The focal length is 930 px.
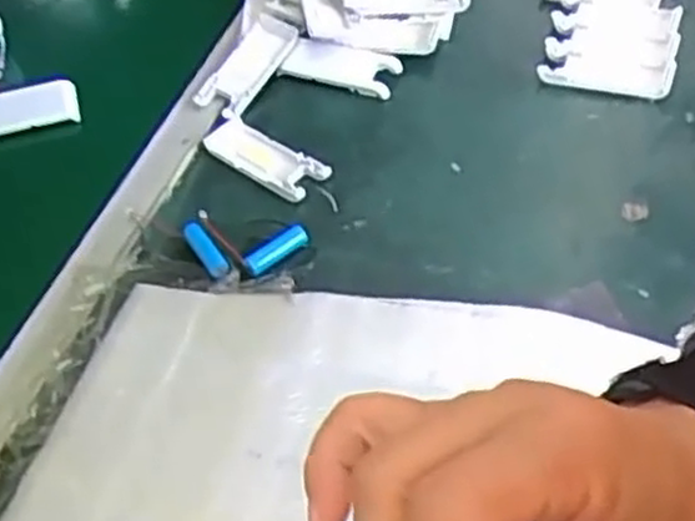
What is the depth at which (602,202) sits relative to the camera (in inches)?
26.56

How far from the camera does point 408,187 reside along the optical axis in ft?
2.306

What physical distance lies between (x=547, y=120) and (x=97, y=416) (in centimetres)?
41.3

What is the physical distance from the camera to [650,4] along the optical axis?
0.807 m

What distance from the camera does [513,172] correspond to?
0.706 m

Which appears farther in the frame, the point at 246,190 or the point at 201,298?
the point at 246,190

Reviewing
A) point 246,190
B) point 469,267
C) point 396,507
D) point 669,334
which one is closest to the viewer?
point 396,507

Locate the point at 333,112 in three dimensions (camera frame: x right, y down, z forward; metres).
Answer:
(-0.011, -0.123, 0.775)

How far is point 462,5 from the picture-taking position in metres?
0.807

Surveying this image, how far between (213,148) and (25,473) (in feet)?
0.982

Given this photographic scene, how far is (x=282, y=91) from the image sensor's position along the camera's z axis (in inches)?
30.72

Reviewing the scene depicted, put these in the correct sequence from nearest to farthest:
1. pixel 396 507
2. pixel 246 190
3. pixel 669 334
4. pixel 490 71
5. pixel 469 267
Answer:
pixel 396 507, pixel 669 334, pixel 469 267, pixel 246 190, pixel 490 71

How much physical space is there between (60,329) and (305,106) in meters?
0.278

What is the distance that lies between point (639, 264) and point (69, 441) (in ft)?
1.266

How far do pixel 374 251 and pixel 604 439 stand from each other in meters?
0.443

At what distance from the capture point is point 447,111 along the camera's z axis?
75.5cm

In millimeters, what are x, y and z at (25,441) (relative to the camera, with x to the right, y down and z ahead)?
(-199, 112, 574)

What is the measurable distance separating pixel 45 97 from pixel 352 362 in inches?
15.09

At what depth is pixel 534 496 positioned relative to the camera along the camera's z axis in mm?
222

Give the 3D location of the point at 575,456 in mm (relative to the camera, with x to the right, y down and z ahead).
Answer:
(56, 48, 226)

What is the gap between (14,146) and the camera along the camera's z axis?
2.614 ft

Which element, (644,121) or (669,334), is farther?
(644,121)

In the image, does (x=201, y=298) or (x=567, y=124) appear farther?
(x=567, y=124)
